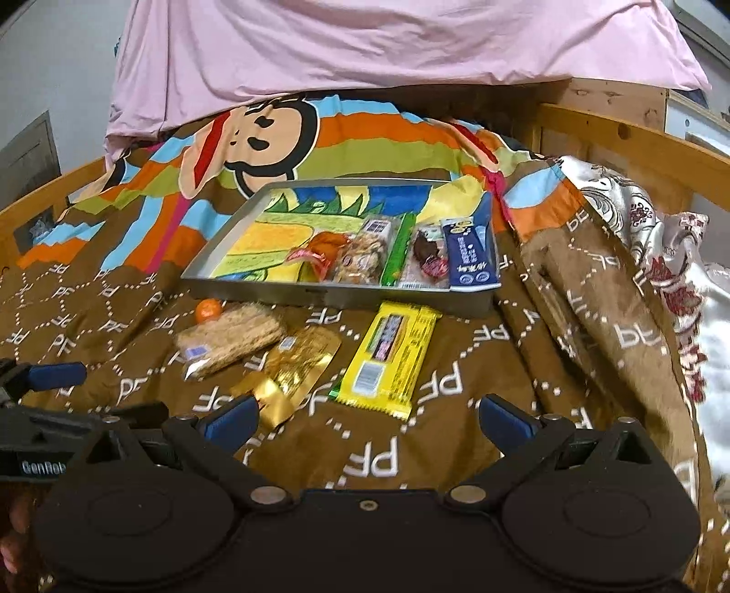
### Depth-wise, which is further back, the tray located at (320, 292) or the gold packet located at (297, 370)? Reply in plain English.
Checking the tray located at (320, 292) against the gold packet located at (297, 370), the farther from the camera turns out to be the tray.

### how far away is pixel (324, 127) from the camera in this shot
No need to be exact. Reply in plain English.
The scene depth at pixel (324, 127) is 57 centimeters.

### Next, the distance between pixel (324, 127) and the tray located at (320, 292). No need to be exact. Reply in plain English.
The distance from pixel (324, 127) to the tray located at (320, 292) is 42 centimeters.

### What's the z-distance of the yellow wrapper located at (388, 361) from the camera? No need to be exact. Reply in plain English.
From where the picture was taken, the yellow wrapper located at (388, 361) is about 25 centimeters away.

